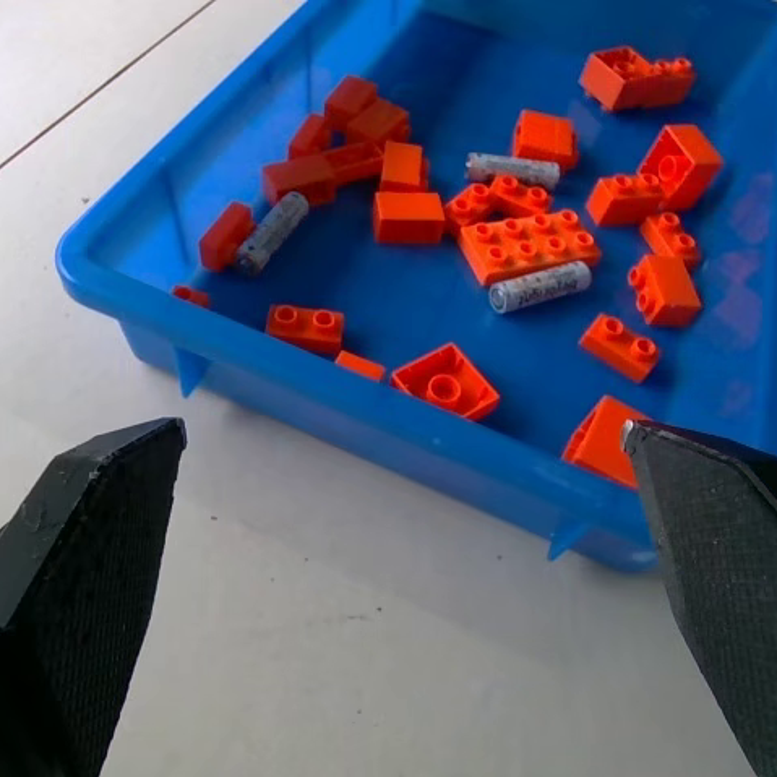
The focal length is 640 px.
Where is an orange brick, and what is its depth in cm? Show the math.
Location: (633, 356)
Opposite edges: (588, 326), (652, 367)
Span in pixels = √((652 − 588)² + (367 − 326)²) = 76 px
True span ≈ 3.0 cm
Depth = focal length × true span / span in pixels = 640 × 3.0 / 76 = 25.3 cm
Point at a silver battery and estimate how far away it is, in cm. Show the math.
Location: (482, 166)
Opposite edges: (465, 166), (559, 176)
Span in pixels = √((559 − 465)² + (176 − 166)²) = 95 px
True span ≈ 4.6 cm
Depth = focal length × true span / span in pixels = 640 × 4.6 / 95 = 31.0 cm
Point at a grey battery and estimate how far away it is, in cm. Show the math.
Location: (547, 284)
Opposite edges: (489, 301), (589, 272)
Span in pixels = √((589 − 489)² + (301 − 272)²) = 104 px
True span ≈ 4.6 cm
Depth = focal length × true span / span in pixels = 640 × 4.6 / 104 = 28.3 cm
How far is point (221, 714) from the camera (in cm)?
18.3
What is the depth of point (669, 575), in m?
0.09
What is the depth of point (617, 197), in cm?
29.5
